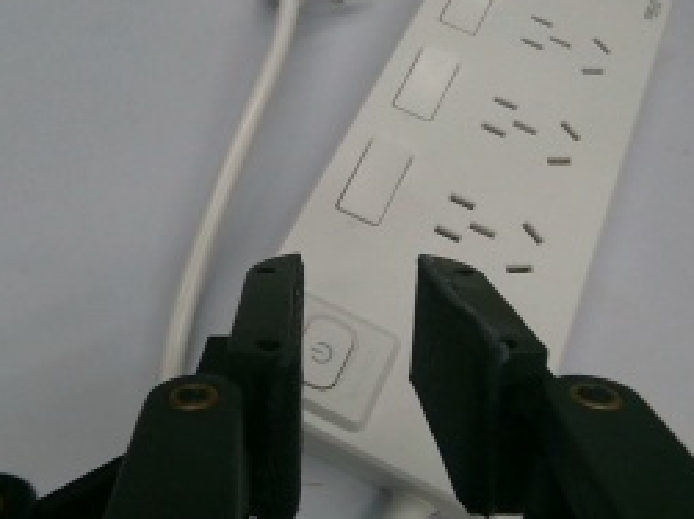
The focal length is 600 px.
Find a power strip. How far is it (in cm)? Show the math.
Location: (471, 175)
Edges: (338, 149), (585, 272)
Size in pixels = √((585 - 338)² + (272 - 149)²) = 276 px
True size ≈ 8.3 cm
Distance = focal length · true size / size in pixels = 600 · 8.3 / 276 = 18.0 cm
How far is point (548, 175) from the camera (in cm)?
19.1
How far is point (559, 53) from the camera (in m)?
0.211
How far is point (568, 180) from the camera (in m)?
0.191
